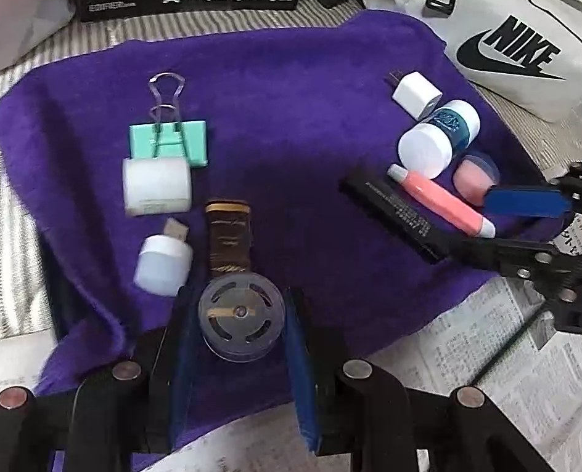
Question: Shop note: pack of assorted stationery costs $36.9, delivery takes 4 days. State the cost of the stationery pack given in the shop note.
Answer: $36.9

Question: Between the white tape roll located at (157, 186) and the gold-and-brown tube located at (229, 239), what's the distance?
Answer: 4.3 cm

Question: What is the depth value of the white tape roll located at (157, 186)?
Answer: 16.8 cm

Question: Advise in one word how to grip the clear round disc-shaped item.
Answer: Gently

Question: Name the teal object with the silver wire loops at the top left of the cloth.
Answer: It is a binder clip.

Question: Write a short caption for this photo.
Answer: Robot grippers reach over assorted small items laid out on a purple cloth.

Question: Looking at this photo, what's the depth of the black bar located at (393, 212)?
Answer: 21.7 cm

Question: The gold-and-brown tube located at (229, 239) is how far from the camera?
Answer: 18.2 cm

